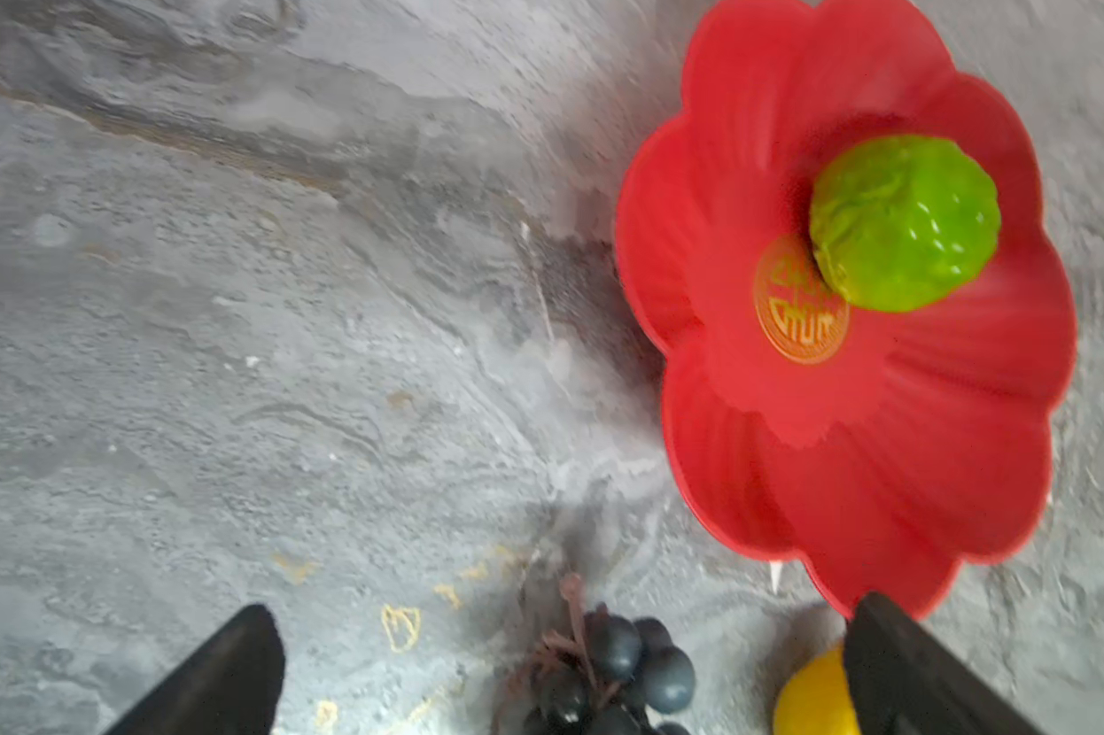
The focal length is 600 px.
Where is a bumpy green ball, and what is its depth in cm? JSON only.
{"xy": [903, 220], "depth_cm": 25.1}
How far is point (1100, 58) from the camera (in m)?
0.43
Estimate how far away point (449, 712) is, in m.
0.22
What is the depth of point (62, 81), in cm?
19.6
